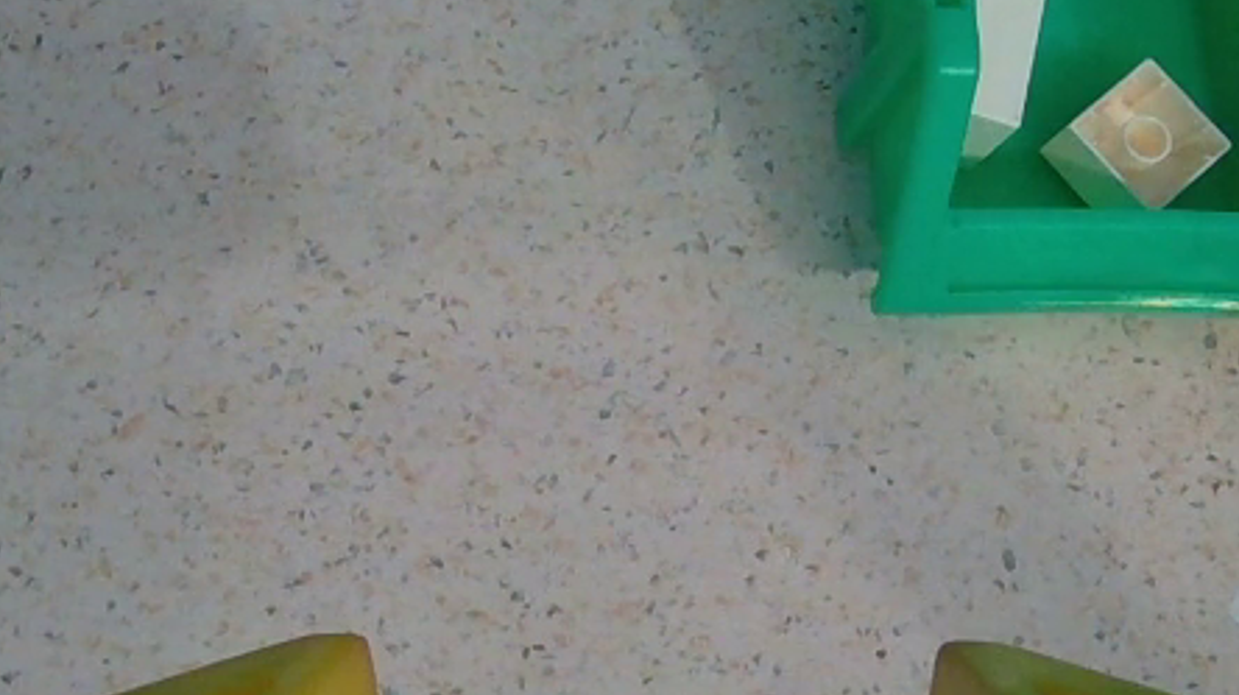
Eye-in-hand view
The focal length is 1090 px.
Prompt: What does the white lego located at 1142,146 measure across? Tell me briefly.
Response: The physical width of the white lego located at 1142,146 comes out to 3.7 centimetres.

